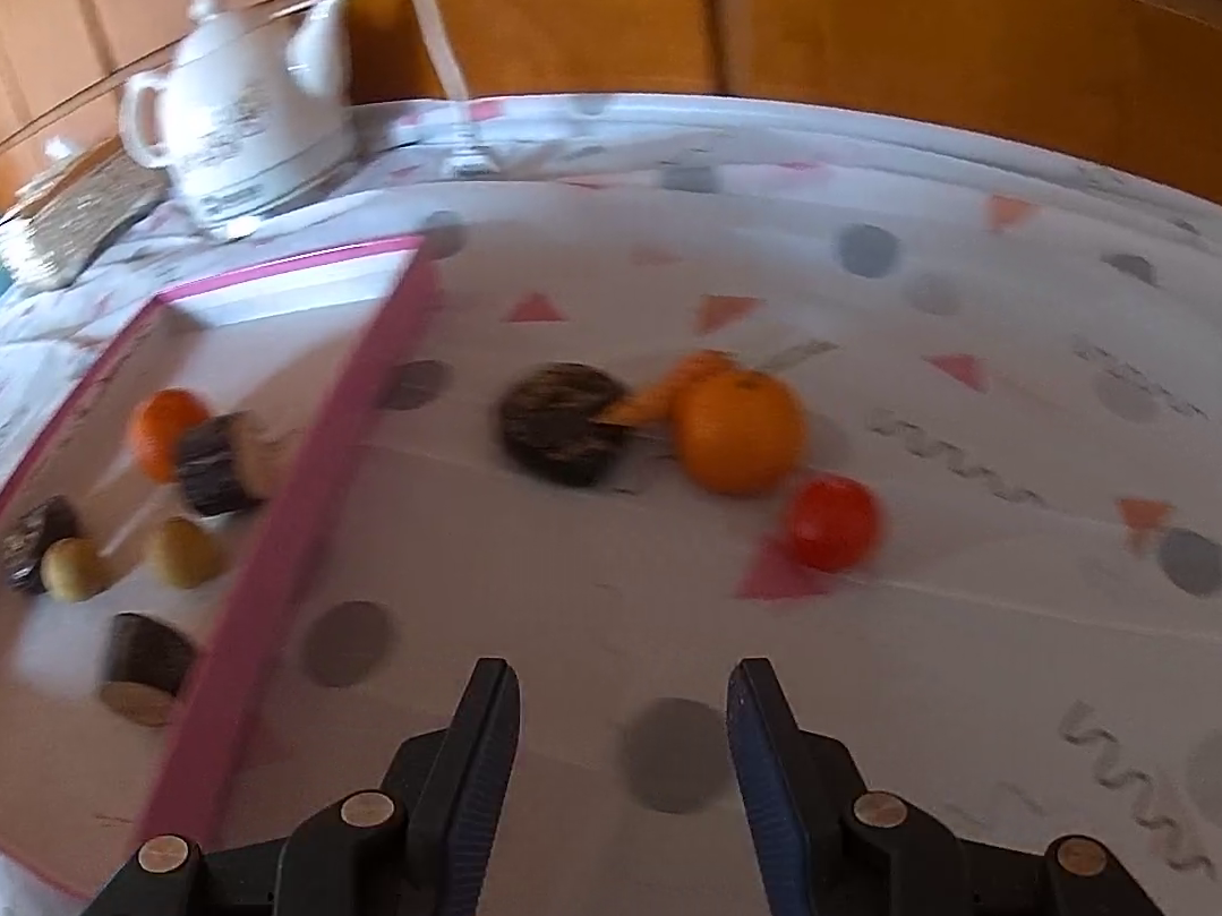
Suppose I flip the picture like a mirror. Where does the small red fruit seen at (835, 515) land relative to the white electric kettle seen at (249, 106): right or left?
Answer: left
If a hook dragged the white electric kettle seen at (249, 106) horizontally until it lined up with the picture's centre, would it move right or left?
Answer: right
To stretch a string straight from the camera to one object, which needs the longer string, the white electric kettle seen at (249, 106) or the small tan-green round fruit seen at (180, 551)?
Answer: the white electric kettle
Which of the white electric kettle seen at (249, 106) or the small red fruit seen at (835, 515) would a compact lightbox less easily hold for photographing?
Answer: the white electric kettle
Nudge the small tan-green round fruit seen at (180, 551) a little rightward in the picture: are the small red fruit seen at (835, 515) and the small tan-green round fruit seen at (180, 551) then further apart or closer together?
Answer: closer together
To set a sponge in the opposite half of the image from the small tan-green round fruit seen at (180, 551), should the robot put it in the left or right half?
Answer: right
